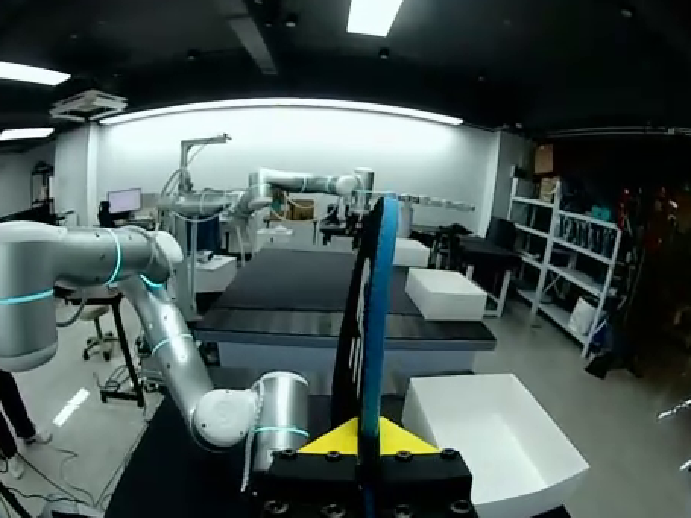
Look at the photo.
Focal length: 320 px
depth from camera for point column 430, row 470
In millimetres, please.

69 mm

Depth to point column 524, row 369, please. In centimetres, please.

238.4 cm

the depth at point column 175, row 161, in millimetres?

4399 mm

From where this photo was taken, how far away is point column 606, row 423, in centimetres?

155.9 cm

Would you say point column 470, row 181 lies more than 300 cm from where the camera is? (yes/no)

Yes

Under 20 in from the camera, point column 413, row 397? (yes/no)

No

